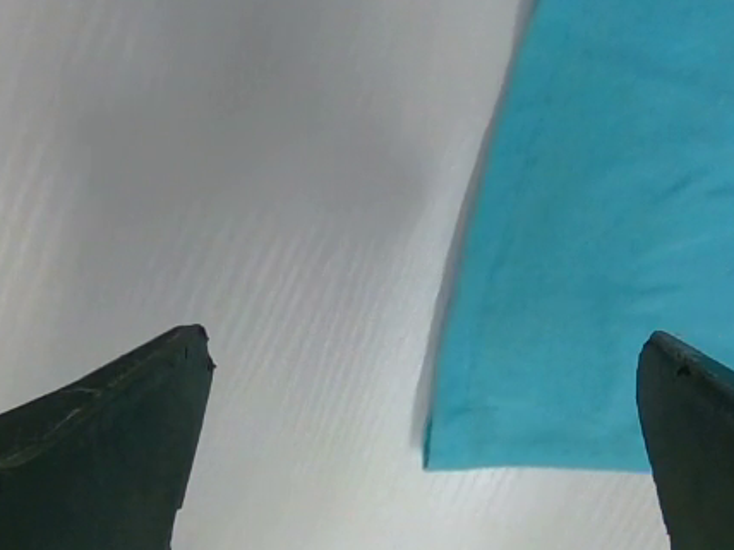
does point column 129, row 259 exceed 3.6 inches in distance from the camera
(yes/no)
Yes

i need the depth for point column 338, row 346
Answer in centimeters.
22.1 centimeters

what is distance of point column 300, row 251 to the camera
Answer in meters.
0.211 meters

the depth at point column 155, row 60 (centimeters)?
19.3 centimeters

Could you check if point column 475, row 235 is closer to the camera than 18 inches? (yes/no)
Yes

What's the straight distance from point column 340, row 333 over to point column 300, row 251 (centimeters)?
2.8 centimeters

